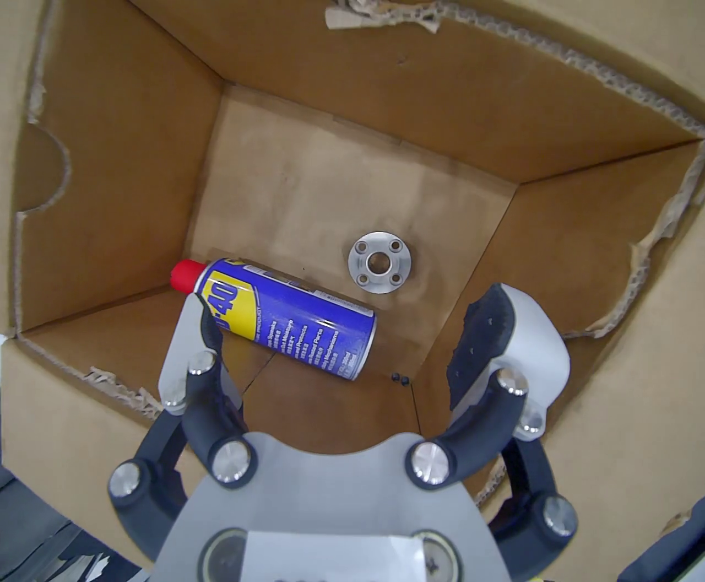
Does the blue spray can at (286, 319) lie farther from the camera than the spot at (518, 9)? yes
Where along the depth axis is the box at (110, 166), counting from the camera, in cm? 17.9cm
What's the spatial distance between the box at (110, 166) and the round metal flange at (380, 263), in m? 0.220m
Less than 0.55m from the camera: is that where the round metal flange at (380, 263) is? yes
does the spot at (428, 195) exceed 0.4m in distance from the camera no
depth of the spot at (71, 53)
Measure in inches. 4.9in
